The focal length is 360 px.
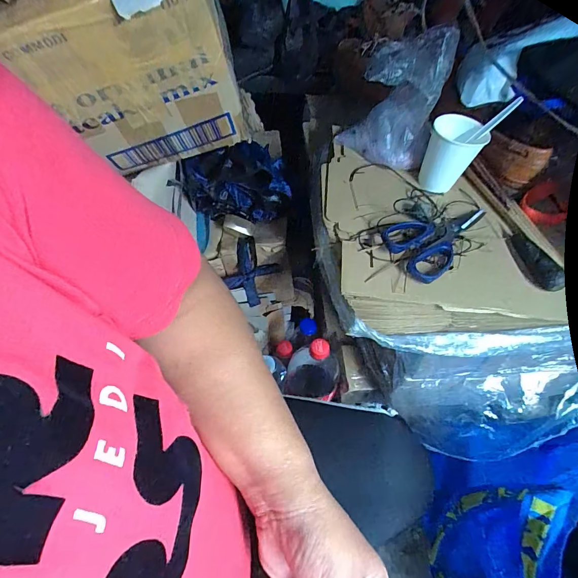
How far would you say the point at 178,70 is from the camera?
0.371 m

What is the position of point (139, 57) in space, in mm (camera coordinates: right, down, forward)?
(-143, -223, 345)

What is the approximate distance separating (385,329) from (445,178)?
244 mm

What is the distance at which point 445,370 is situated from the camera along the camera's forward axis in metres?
0.490

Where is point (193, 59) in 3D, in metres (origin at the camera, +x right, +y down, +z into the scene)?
(-0.097, -0.232, 0.363)

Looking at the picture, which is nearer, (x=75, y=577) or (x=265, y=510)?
(x=75, y=577)

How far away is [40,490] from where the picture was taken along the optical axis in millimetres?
123

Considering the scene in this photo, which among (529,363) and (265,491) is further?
(529,363)

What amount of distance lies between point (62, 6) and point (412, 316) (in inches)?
17.82

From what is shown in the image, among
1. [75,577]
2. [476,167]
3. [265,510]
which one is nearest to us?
[75,577]

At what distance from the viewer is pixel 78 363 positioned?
15.4cm

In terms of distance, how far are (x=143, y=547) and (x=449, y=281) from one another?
1.312 ft

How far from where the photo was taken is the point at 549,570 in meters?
0.328

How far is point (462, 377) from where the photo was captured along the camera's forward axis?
486 mm

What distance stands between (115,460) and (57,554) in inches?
1.28

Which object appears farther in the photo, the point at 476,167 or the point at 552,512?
the point at 476,167

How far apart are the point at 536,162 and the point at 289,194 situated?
0.346 meters

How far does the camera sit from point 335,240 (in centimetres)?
47.4

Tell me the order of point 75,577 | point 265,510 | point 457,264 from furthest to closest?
point 457,264 → point 265,510 → point 75,577

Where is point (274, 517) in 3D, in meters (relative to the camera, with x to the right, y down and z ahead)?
(-0.010, 0.158, 0.247)

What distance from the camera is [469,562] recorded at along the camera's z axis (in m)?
0.539

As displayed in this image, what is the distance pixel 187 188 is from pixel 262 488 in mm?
468

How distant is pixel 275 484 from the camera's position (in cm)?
25.0
